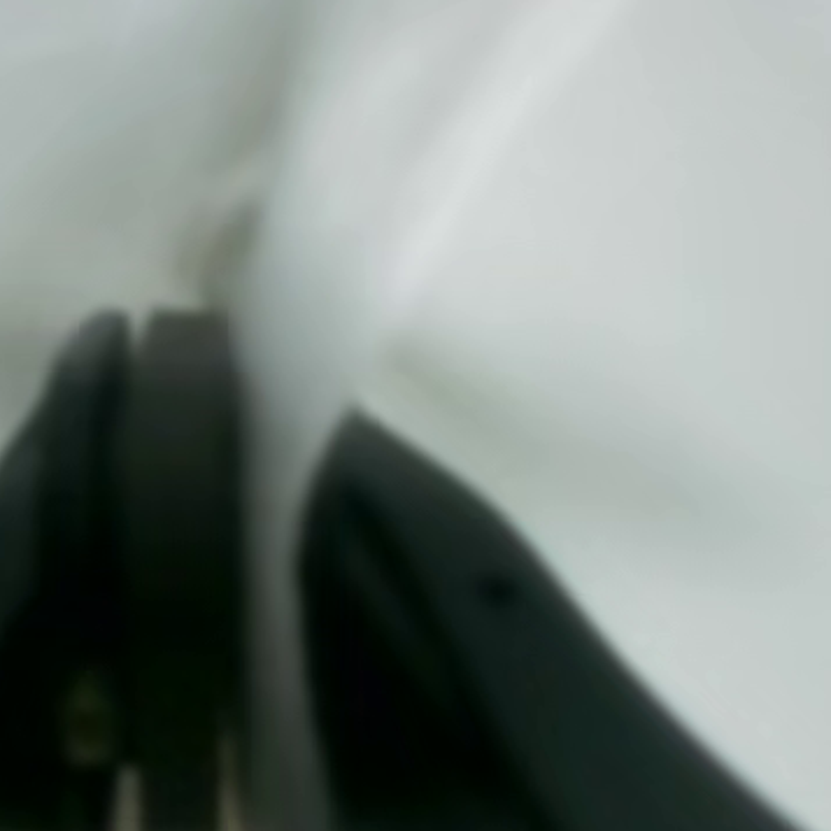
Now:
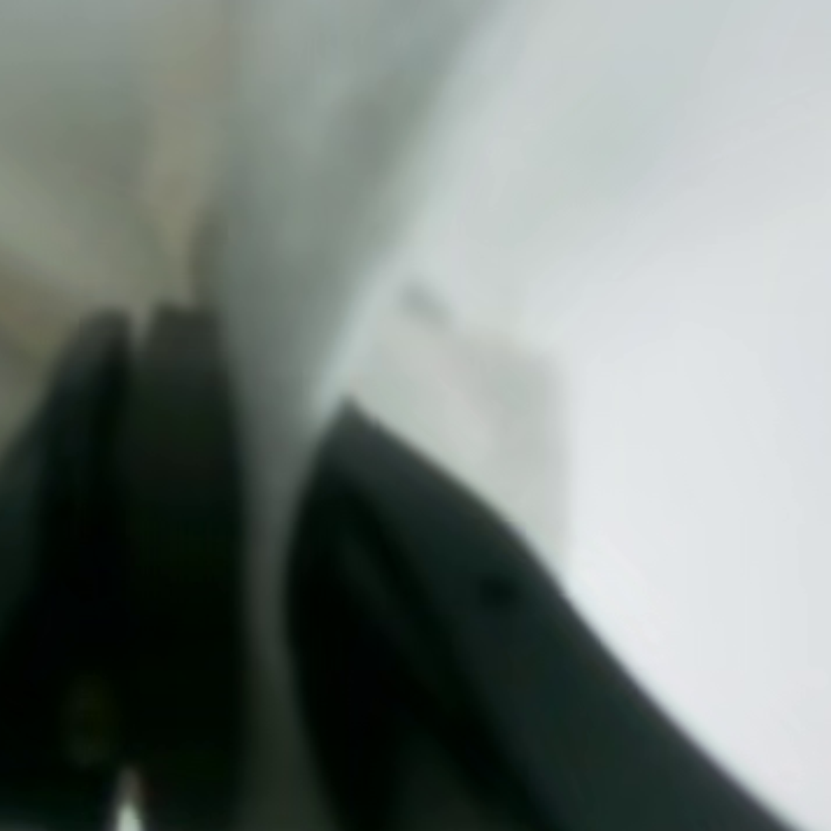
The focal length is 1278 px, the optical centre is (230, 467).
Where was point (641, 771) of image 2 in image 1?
on the gripper
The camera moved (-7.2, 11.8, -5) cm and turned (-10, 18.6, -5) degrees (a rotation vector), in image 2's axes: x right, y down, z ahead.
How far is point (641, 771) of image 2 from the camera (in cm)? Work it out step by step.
In image 1: it moves with the camera, so can't triangulate
Depth ≈ 6.6 cm
